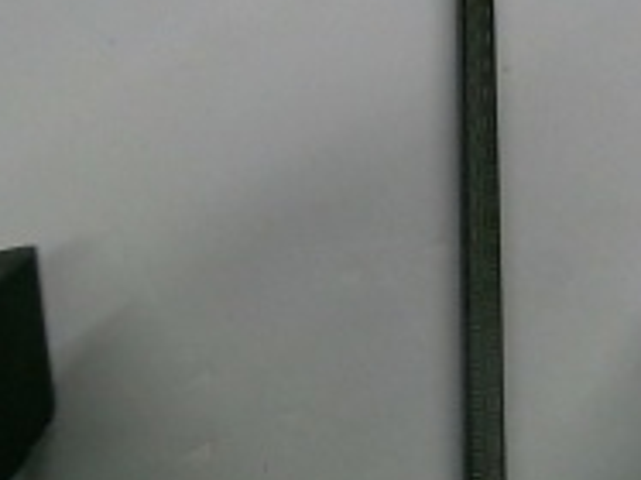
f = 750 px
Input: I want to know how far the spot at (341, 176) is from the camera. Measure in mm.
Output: Around 111 millimetres
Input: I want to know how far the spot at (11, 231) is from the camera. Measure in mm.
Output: Around 109 millimetres
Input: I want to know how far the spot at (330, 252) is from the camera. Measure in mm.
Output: Around 107 millimetres
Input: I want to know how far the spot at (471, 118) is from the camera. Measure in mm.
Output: Around 113 millimetres
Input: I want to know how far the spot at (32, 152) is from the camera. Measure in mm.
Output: Around 113 millimetres
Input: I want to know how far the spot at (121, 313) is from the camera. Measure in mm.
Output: Around 104 millimetres
